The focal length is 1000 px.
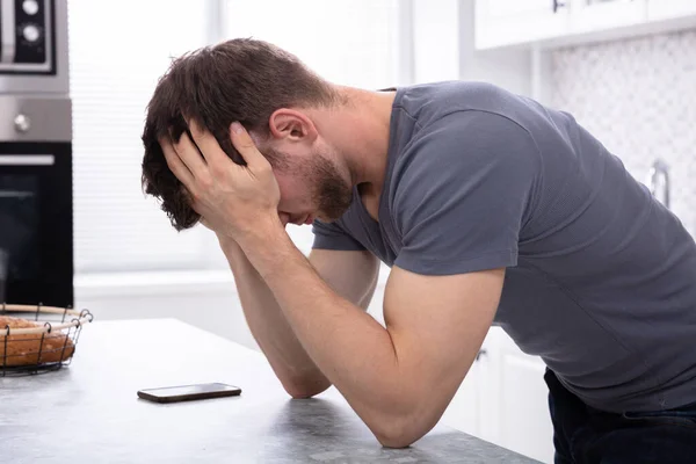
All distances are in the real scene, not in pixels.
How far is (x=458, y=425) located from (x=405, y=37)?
1648mm

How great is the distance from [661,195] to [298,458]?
2.23 m

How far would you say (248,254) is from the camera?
4.51 ft

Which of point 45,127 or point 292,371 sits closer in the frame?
point 292,371

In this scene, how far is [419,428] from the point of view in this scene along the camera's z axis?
3.89ft

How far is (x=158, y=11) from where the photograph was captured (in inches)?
155

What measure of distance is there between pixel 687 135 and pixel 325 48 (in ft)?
5.24

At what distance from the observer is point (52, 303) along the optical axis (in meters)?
2.89

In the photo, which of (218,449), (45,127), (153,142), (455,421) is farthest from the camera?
(455,421)

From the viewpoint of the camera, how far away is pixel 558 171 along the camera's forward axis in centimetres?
132

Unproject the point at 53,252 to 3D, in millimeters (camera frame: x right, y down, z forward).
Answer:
(-857, 59, 2916)

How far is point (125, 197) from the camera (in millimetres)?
3922

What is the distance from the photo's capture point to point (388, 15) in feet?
14.0

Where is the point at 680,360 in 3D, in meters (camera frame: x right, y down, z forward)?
(0.50, 0.19, 1.50)

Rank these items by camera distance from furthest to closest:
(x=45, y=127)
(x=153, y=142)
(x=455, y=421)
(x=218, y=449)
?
(x=455, y=421)
(x=45, y=127)
(x=153, y=142)
(x=218, y=449)

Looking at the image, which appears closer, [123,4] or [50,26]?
[50,26]

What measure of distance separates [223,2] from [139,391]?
2.90 meters

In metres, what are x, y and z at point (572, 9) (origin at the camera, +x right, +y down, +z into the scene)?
(0.69, -0.69, 3.09)

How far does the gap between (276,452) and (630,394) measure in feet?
2.20

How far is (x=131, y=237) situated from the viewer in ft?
13.0

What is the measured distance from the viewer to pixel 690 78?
3135 millimetres

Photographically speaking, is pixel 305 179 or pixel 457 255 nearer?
pixel 457 255

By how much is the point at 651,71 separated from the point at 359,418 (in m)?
2.35
